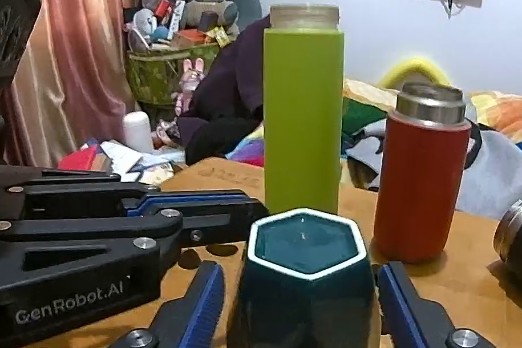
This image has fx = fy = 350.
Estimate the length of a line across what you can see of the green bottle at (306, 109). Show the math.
Real size: about 6.0 cm
Edges: (263, 108), (341, 110)
Apparent size = sqrt((341 - 263)^2 + (110 - 108)^2) = 78 px
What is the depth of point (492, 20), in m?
1.36
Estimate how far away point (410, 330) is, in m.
0.08
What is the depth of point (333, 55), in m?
0.24
